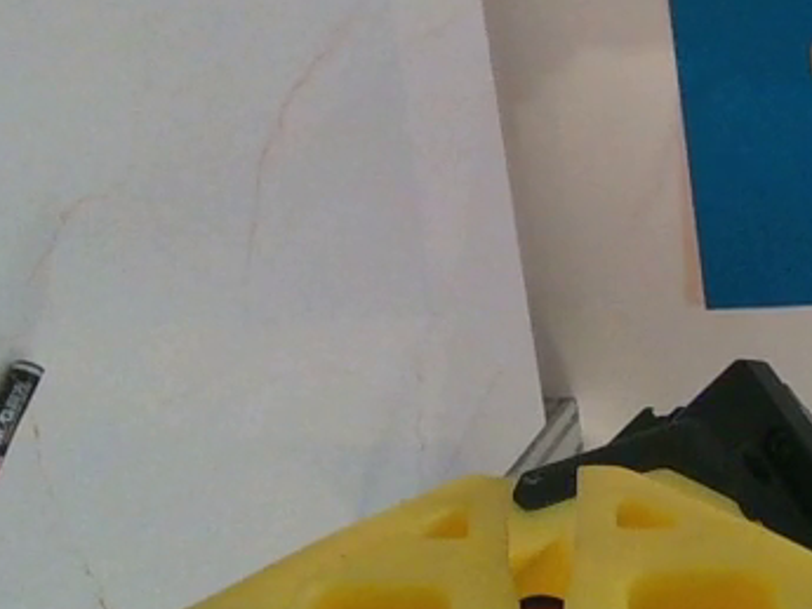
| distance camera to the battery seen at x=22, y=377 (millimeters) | 306 |
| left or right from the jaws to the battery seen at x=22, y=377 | left |
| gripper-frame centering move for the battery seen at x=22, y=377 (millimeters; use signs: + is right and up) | -172, -121 |
